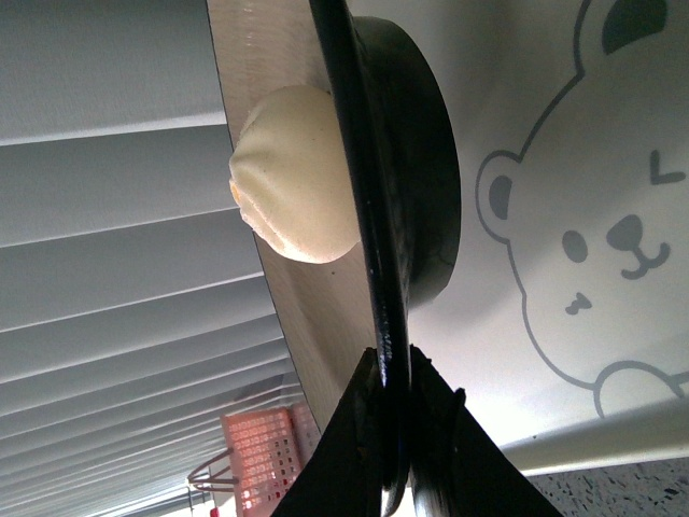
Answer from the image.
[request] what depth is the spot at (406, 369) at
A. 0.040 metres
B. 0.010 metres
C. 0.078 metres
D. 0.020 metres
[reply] C.
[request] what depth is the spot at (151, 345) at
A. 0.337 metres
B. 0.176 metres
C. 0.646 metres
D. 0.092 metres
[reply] C.
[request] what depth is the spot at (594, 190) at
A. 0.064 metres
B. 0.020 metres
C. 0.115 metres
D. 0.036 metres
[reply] C.
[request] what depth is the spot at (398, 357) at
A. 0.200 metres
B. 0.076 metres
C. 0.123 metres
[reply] B.
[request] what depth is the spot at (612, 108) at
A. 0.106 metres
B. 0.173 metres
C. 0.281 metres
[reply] A.
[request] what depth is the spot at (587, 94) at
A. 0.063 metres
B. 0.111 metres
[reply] B.
